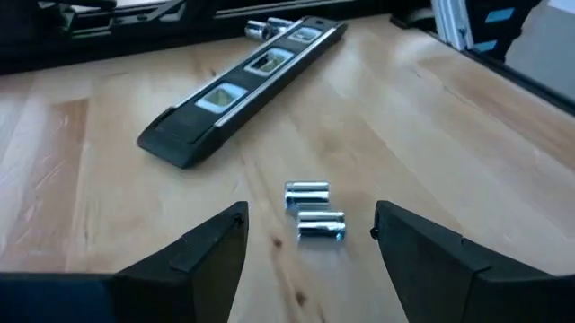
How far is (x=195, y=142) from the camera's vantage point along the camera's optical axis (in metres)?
0.165

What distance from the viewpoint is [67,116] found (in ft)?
0.667

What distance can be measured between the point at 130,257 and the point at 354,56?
9.17 inches

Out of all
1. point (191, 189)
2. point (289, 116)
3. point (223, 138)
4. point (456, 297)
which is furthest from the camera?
point (289, 116)

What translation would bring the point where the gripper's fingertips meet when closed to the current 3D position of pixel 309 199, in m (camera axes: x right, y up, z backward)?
(0.000, 0.002, -0.030)

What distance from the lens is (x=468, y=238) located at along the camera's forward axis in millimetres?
137

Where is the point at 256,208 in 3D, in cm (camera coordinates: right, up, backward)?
(-1.7, -2.3, -14.9)

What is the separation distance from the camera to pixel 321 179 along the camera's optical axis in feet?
0.532

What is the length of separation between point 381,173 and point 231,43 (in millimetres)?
200

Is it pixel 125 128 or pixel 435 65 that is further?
pixel 435 65

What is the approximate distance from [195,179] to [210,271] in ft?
0.337

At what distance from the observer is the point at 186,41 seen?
0.908 feet

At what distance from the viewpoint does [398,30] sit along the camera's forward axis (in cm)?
30.4

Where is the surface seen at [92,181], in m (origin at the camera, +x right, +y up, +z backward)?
(-0.111, -0.010, -0.162)

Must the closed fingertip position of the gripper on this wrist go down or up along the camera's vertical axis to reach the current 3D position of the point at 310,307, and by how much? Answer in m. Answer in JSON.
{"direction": "down", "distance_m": 0.038}

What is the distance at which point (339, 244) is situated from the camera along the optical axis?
0.135 metres

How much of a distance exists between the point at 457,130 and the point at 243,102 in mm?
142

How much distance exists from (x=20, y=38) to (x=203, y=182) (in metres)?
0.214

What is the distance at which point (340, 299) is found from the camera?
11.8 cm

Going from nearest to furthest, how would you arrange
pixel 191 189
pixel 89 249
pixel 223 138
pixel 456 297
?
pixel 456 297 < pixel 89 249 < pixel 191 189 < pixel 223 138

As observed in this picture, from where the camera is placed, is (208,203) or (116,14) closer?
(208,203)

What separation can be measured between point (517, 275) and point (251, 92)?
173 mm

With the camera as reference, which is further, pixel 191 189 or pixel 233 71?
pixel 233 71

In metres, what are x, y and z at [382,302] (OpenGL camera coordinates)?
(0.038, -0.056, -0.117)

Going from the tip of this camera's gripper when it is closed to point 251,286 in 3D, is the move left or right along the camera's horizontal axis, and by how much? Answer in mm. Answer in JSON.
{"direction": "left", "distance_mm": 26}

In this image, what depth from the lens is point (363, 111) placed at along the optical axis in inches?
8.11

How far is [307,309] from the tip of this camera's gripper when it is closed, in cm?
4.0
